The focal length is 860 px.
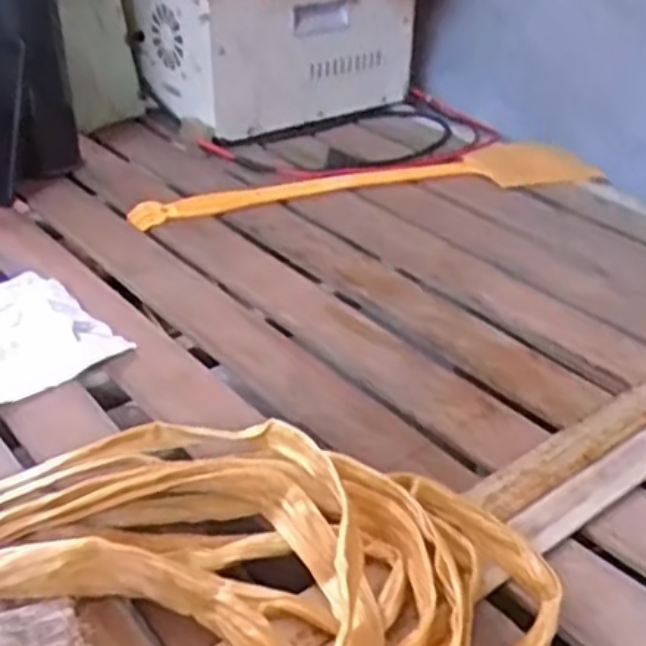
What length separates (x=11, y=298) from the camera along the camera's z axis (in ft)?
2.293

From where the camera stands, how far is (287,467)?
0.533m

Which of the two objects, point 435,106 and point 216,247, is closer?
point 216,247

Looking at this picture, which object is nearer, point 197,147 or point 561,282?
point 561,282

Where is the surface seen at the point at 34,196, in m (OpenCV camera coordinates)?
(-0.301, -0.132, 0.913)

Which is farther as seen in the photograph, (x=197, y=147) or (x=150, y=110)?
(x=150, y=110)

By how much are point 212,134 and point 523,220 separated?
37.0cm

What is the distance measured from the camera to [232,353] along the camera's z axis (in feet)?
2.229

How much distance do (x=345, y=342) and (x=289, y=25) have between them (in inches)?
18.59

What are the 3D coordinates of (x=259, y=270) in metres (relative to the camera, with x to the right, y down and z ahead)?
(-0.059, -0.048, 0.799)

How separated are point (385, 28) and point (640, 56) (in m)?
0.311

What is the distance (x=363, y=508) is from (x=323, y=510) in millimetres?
24

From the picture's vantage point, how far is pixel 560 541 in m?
0.509

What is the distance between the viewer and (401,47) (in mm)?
1120

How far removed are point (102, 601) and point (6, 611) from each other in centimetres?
4.8

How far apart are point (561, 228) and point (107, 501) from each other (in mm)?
526

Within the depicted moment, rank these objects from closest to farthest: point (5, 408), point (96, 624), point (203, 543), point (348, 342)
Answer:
point (96, 624) → point (203, 543) → point (5, 408) → point (348, 342)

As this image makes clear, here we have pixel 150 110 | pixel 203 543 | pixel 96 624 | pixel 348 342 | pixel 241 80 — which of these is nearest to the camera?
pixel 96 624

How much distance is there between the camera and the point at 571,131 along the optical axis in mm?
1107

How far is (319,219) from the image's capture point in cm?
87.0

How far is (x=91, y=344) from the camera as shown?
664 mm

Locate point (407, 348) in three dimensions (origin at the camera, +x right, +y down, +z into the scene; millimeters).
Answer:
(69, 21, 698)

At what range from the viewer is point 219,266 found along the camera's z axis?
0.813 metres
